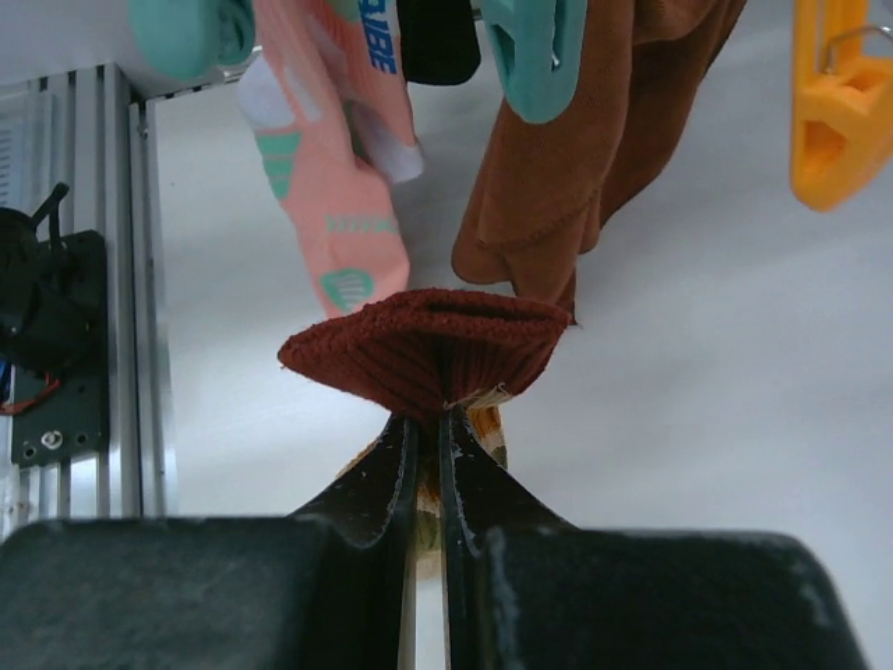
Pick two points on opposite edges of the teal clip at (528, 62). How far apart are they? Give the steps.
True size ≈ 1.7 cm
Edges: (496, 62), (579, 62)
Size in pixels = 579 - 496 = 83 px
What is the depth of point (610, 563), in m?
0.032
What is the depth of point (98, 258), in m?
0.464
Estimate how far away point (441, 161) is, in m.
0.486
